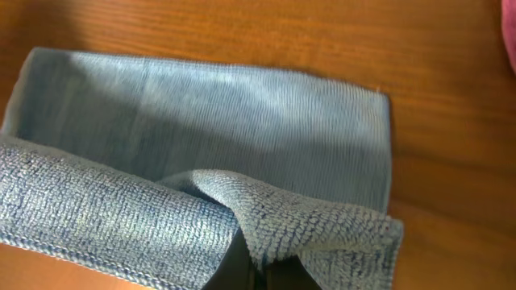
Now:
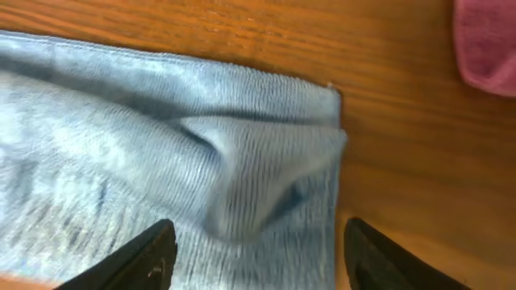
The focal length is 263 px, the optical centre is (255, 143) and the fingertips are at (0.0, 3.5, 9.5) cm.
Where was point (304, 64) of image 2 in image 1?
[355, 70]
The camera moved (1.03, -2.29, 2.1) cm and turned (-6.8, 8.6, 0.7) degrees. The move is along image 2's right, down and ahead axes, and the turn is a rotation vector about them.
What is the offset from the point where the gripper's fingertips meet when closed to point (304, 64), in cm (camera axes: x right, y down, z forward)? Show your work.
Same point in image 1: (355, 70)
Lens distortion: small
Without the rotation = (355, 70) rotated by (6.8, -8.6, -0.7) degrees = (314, 38)
Shift in y = 38 - 64 = -26 px
Pixels from centre = 38 - 143 = -105 px
Depth = (focal length * move down - pixels from centre * move ahead) / shift = (263 * (-2.29) - (-105) * 2.1) / (-26) = (-602.27 - (-220.5)) / (-26) = -381.77 / (-26) = 14.7 cm
Right of the camera = (x - centre x) * depth / focal length = (304 - 255) * 14.7 / 263 = 2.7 cm
Down from the camera = (y - centre y) * depth / focal length = (64 - 143) * 14.7 / 263 = -4.4 cm
From the fingertips = (right, down, depth) - fingertips = (2.7, -4.4, 14.7) - (0.0, 3.5, 9.5) = (2.7, -7.9, 5.2) cm
If I closed now, would that point be between the fingertips? no
